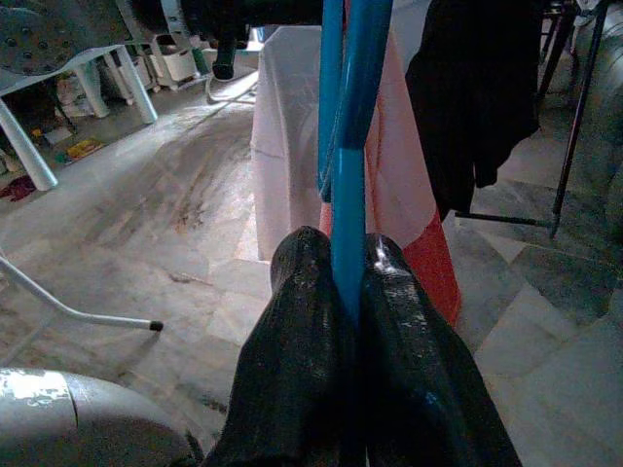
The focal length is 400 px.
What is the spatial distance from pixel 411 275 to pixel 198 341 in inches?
40.99

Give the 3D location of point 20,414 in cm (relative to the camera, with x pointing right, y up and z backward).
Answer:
(-20.5, -13.4, -27.5)

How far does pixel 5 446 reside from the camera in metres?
0.257

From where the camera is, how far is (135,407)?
366 millimetres

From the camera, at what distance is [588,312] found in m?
0.896

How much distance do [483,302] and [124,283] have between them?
106.0 centimetres

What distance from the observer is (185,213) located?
4.839ft

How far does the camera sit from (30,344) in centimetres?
110.9

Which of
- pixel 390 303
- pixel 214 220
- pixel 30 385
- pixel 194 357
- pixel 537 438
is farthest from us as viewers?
pixel 214 220

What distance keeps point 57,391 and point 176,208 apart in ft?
4.125

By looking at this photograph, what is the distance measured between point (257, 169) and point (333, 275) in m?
0.636

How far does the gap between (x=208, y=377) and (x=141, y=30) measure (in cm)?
86.5

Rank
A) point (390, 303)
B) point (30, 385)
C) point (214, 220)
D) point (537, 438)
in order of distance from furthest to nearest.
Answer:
point (214, 220) → point (537, 438) → point (30, 385) → point (390, 303)

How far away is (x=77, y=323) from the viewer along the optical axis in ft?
3.744

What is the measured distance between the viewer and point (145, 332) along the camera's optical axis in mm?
1075

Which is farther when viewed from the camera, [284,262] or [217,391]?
[217,391]

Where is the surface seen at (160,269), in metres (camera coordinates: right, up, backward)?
(-0.483, -0.139, -1.255)

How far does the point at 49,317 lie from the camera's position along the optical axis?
46.36 inches

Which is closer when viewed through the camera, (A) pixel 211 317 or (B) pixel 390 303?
(B) pixel 390 303

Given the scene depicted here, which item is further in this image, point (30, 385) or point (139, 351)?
point (139, 351)

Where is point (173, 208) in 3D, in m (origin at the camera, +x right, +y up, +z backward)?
(-0.528, 0.072, -1.512)

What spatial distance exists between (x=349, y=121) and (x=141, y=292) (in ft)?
4.116

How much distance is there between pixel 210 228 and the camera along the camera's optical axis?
1.379 metres
